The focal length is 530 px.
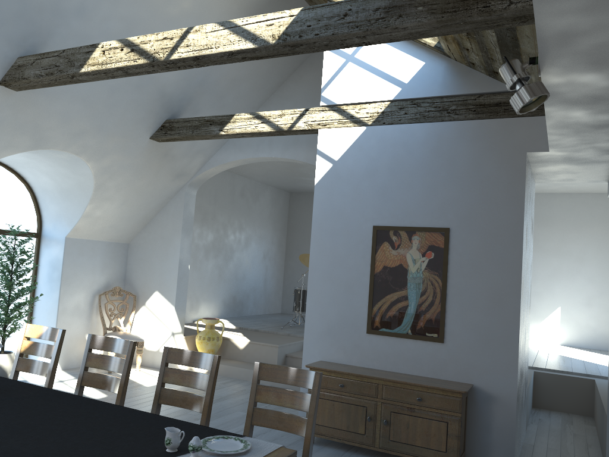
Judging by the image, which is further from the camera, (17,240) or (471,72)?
(17,240)

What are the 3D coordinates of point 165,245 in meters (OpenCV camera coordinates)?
(-2.09, 0.26, 7.94)

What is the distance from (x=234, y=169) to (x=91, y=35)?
5.38m

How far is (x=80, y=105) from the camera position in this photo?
558 centimetres

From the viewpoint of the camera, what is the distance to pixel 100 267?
25.5 ft

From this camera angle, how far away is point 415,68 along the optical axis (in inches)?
203

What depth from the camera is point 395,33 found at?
325 cm

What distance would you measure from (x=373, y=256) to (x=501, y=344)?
1.38 meters

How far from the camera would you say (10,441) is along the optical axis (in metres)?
2.39

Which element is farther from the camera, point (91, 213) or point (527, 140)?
point (91, 213)

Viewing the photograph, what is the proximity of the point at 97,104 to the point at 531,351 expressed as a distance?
7601 millimetres

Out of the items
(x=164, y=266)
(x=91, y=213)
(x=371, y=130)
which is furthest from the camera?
(x=164, y=266)

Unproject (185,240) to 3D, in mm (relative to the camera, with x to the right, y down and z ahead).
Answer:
(-1781, 183, 7917)

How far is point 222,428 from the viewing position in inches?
204

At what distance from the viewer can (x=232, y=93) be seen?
6.84 metres

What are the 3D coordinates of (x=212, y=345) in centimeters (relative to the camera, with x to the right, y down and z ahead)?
(-137, 173, 782)

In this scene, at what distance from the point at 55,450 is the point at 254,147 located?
552 cm

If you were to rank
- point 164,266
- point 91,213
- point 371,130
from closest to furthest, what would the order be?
point 371,130
point 91,213
point 164,266

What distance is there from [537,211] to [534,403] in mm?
4648

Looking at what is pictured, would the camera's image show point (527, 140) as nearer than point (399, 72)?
Yes

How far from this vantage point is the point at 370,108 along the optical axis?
5.33m

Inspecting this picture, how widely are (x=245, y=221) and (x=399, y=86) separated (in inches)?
257

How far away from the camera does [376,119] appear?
17.4ft
